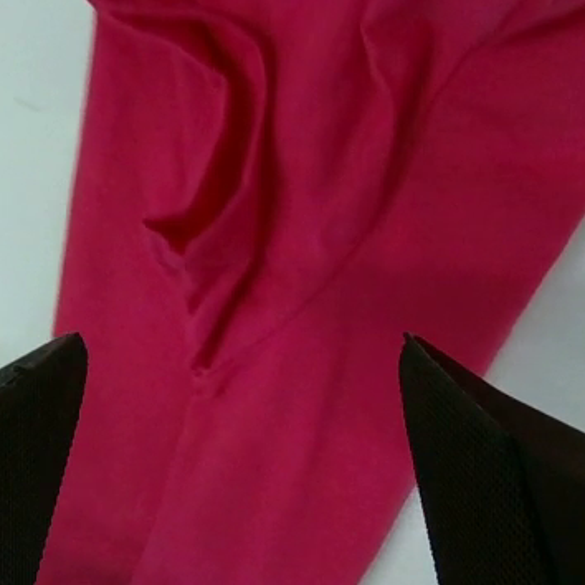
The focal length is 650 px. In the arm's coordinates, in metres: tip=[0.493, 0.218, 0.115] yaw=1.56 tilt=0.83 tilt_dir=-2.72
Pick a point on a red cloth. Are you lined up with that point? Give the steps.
Red cloth: pixel (367, 101)
Where the gripper would land if it went straight down: (348, 294)
Offset right in the picture ≈ 0.009 m
Offset up in the picture ≈ 0.062 m
Picture right, in the arm's axes = (cos(yaw), sin(yaw)) = (cos(1.56), sin(1.56)) = (0.011, 1.000)
Picture up, in the arm's axes = (-sin(yaw), cos(yaw)) = (-1.000, 0.011)
Move = offset right · picture right + offset up · picture up = 0.009 · (0.011, 1.000) + 0.062 · (-1.000, 0.011) = (-0.062, 0.010) m
Target = tip + move = (0.493, 0.218) + (-0.062, 0.010) = (0.431, 0.228) m
Distance to move = √((-0.062)² + 0.010²) = 0.063 m
Lined up (within 0.02 m)? 0.063 ≥ 0.02, so no
